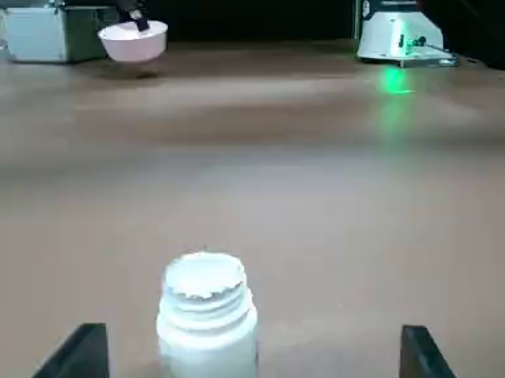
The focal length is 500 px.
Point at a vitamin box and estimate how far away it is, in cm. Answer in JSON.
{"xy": [209, 350], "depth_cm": 15.2}
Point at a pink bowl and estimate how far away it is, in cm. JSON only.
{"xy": [133, 43], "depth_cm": 84.8}
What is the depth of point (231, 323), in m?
0.154
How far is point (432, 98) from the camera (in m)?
0.731
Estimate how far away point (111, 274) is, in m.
0.265
